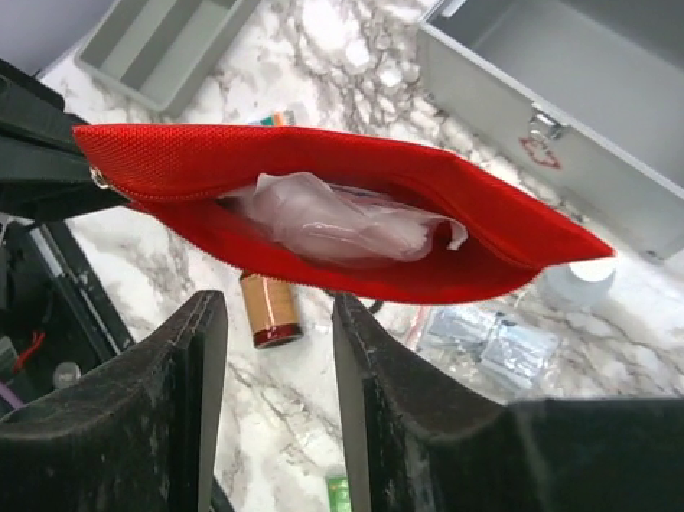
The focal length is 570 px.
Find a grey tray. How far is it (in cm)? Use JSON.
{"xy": [158, 42], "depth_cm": 62.6}
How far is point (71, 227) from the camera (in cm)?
60.7
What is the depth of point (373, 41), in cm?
57.8
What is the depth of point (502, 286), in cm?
21.1
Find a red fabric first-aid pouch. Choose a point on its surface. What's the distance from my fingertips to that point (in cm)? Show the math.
Where the fingertips would meet: at (276, 304), depth ~ 14.9 cm
Red fabric first-aid pouch: at (176, 172), depth ~ 17.7 cm
Ahead = object depth - fingertip depth = 17.7 - 14.9 = 2.8 cm
Right of the fingertips ~ -3.2 cm
Down from the fingertips ~ -3.8 cm
Straight-line distance = sqrt(ahead**2 + right**2 + down**2) = sqrt(2.8**2 + (-3.2)**2 + (-3.8)**2) = 5.7 cm
